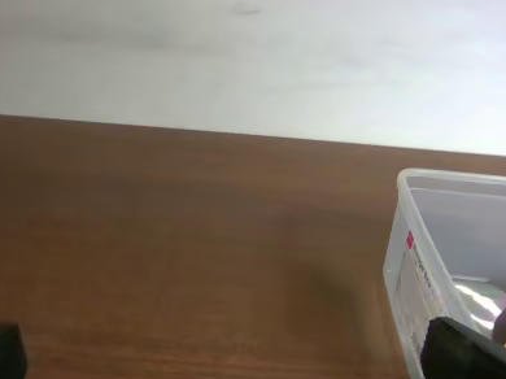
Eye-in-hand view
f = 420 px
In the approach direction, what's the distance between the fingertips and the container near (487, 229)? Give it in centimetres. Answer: Roughly 22.6 centimetres.
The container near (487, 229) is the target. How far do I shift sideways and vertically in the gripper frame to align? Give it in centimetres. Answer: The gripper should go 21.4 centimetres right and 10.6 centimetres down.
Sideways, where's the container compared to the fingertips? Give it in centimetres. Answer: 21.4 centimetres right, roughly.
